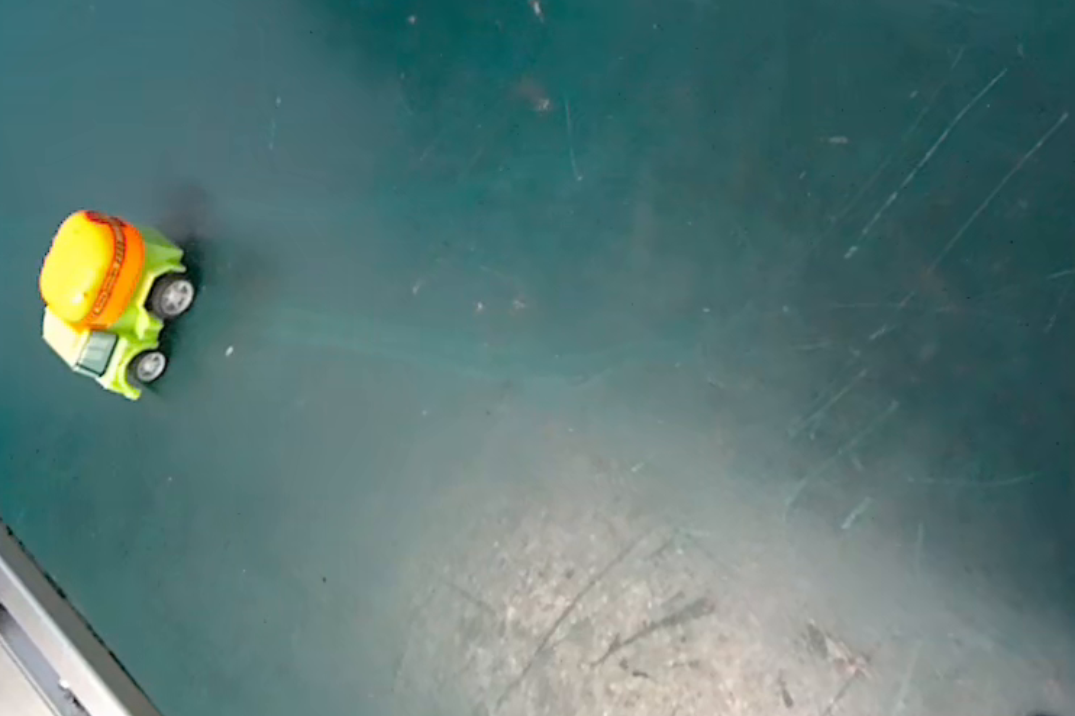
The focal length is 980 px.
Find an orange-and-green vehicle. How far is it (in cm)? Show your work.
Location: (110, 276)
Edge pixels: (78, 372), (142, 232)
Span in the image = √((142 - 78)² + (372 - 232)²) = 154 px
Real span ≈ 4.5 cm
Distance from the camera = focal length × real span / span in the image = 980 × 4.5 / 154 = 28.6 cm
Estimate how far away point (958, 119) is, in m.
0.203
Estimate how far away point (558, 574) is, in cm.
23.2
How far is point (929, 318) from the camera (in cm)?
19.9
